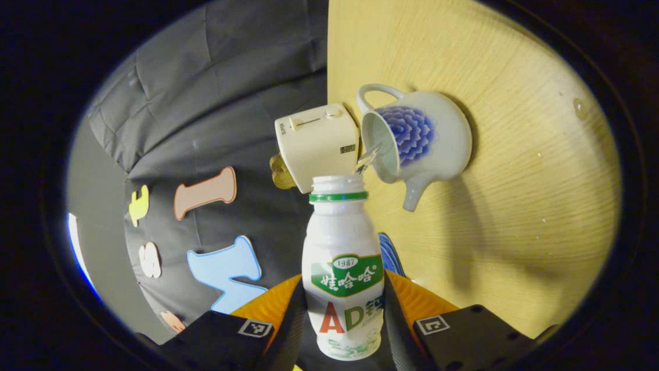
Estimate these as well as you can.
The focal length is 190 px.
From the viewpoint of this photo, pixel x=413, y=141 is one hundred millimetres away.
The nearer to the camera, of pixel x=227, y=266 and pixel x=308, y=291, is pixel x=308, y=291.
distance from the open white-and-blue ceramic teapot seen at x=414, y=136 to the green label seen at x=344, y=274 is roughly one hundred five millimetres
